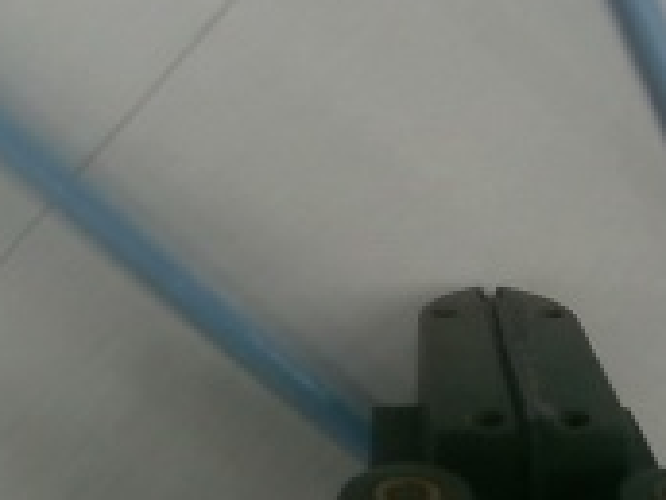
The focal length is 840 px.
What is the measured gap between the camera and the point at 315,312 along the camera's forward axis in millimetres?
142

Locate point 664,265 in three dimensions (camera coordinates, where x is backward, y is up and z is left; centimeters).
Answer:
(-14.2, -0.3, -5.8)

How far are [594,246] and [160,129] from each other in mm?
75

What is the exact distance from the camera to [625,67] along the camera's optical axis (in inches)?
5.54

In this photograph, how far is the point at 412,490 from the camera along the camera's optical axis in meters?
0.073

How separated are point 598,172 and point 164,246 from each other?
7.4 cm

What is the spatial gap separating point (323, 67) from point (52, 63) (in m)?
0.042

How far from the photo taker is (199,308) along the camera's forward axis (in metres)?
0.141

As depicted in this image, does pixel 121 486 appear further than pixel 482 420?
Yes

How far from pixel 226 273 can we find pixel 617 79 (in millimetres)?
73

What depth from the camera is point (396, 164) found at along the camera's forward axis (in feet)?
0.462

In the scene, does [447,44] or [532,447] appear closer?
[532,447]

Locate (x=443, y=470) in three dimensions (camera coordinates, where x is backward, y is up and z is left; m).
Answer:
(-0.079, -0.021, -0.011)

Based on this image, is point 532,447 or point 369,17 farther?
point 369,17

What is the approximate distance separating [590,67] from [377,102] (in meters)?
0.036

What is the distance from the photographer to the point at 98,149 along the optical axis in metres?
0.140

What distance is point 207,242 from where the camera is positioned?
5.54 inches

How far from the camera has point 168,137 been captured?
14.0 centimetres

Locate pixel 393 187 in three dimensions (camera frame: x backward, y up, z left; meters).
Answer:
(-0.141, 0.010, -0.010)

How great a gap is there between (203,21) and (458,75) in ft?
0.137

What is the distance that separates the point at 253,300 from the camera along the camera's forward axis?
141mm
